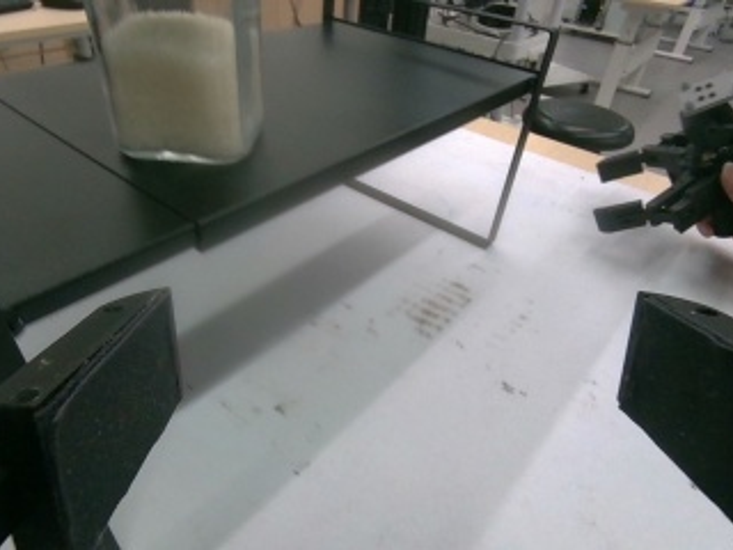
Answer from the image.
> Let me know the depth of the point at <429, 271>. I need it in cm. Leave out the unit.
41.7
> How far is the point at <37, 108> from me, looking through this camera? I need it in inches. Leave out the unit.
9.7
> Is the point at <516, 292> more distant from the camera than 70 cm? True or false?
False
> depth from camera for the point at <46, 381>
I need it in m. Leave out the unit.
0.060
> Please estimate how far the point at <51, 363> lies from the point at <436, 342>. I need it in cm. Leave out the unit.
30.2
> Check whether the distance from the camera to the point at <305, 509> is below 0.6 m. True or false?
True
